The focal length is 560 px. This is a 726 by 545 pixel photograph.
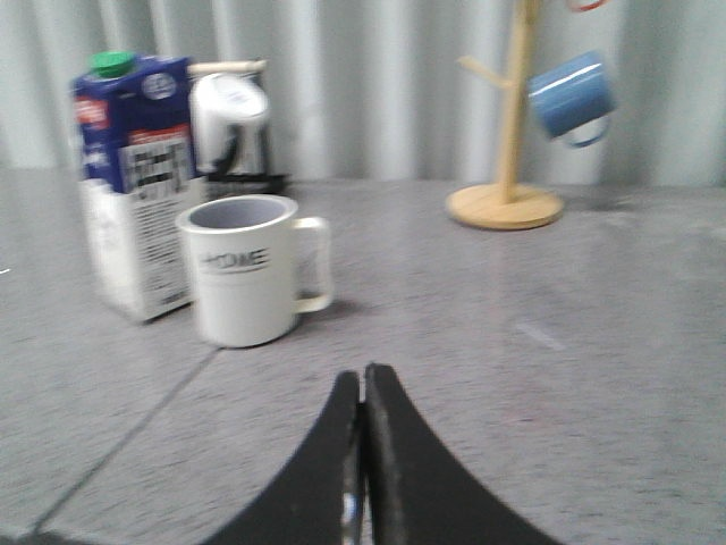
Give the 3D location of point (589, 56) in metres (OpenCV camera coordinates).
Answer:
(0.233, -0.206, 0.572)

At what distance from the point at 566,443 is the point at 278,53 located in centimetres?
68.3

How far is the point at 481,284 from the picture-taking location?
1.632 feet

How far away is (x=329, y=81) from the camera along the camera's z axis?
2.596 feet

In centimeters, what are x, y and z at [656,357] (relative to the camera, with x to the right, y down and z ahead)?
(20.3, 6.7, 38.5)

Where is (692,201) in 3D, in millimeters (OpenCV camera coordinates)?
(392, -68, 663)

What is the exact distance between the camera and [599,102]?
56.5 cm

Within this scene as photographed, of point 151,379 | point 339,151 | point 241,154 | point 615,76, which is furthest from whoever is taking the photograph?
point 339,151

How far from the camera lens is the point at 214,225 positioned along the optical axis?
0.44 m

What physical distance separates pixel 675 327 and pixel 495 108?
41.8 centimetres

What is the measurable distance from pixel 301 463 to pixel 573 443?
0.28 meters

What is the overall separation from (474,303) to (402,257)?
117 millimetres

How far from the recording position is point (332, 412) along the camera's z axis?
93 mm

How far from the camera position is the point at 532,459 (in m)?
0.31

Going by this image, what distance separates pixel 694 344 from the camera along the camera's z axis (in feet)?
1.30

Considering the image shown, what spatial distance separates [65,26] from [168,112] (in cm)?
62.1

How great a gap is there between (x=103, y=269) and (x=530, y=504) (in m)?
0.38

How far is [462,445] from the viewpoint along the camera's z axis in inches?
12.52

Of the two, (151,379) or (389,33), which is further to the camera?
(389,33)

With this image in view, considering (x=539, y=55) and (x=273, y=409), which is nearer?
(x=273, y=409)

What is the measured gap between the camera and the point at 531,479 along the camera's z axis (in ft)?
0.96

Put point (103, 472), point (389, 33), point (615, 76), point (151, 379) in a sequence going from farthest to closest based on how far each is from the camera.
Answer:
point (389, 33) > point (615, 76) > point (151, 379) > point (103, 472)

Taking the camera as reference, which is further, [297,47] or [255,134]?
[297,47]
